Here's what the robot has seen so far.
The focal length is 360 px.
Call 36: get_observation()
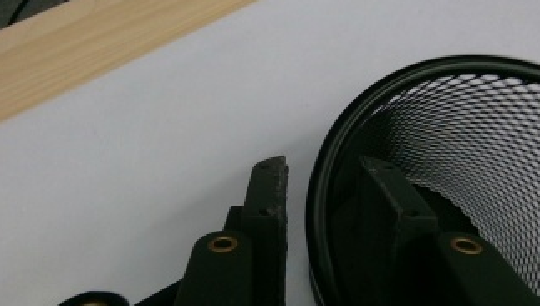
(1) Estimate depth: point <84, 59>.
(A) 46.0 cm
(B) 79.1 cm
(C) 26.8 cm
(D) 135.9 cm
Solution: C
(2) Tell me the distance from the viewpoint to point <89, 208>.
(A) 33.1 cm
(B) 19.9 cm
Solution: B
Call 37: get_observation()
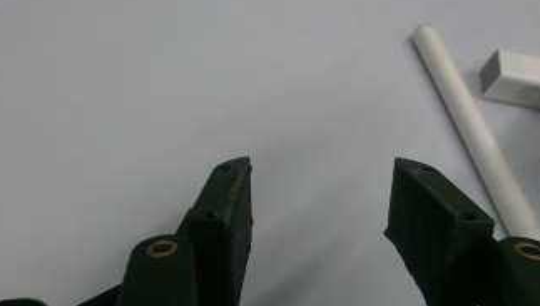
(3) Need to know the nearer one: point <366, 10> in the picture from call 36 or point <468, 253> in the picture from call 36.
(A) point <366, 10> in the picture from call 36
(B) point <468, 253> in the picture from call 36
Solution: B
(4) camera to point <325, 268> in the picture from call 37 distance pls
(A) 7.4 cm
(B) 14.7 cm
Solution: B
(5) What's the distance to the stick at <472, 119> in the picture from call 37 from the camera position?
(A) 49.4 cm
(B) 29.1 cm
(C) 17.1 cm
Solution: C
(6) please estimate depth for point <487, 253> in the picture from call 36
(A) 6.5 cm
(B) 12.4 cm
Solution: A
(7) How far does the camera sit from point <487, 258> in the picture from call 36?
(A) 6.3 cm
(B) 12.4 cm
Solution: A
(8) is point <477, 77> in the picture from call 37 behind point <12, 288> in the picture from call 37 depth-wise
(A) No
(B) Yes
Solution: B
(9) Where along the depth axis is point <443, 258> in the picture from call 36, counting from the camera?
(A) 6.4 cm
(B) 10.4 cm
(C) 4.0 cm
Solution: A
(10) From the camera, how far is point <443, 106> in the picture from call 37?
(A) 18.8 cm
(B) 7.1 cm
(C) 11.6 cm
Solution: A
